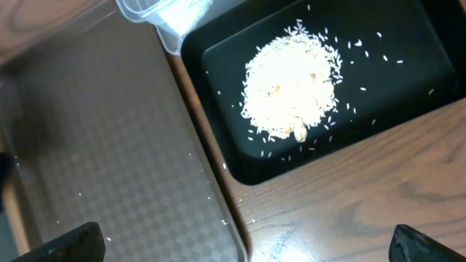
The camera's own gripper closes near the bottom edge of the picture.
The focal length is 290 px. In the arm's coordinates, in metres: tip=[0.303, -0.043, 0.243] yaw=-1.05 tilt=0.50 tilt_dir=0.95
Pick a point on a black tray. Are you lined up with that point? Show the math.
Black tray: pixel (413, 11)
Going straight down, the gripper lands at: (291, 178)
Offset right in the image ≈ 0.131 m
Offset up in the image ≈ 0.183 m
Image right, in the arm's axes = (cos(yaw), sin(yaw)) = (cos(-1.05), sin(-1.05)) = (0.498, -0.867)
Image up, in the arm's axes = (-sin(yaw), cos(yaw)) = (0.867, 0.498)
Move = offset right × image right + offset up × image up = 0.131 × (0.498, -0.867) + 0.183 × (0.867, 0.498) = (0.224, -0.022) m
Goal = tip + move = (0.303, -0.043) + (0.224, -0.022) = (0.527, -0.065) m
Length of the move = √(0.224² + (-0.022)²) = 0.225 m
Lined up (within 0.02 m)? 0.225 ≥ 0.02, so no
